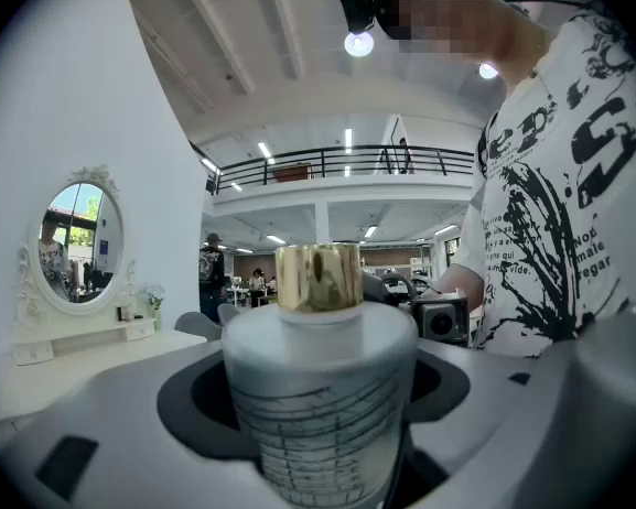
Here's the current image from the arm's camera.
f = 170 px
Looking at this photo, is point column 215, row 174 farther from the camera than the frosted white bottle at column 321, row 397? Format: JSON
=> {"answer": true}
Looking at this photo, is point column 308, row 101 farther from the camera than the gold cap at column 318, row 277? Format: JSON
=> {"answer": true}
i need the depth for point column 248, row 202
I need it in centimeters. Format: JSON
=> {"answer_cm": 318.2}
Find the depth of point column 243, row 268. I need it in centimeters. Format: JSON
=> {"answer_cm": 640.3}
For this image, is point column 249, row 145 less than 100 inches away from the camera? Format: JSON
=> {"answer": false}
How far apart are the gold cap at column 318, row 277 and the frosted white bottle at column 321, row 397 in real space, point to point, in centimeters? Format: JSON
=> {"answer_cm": 4.6}
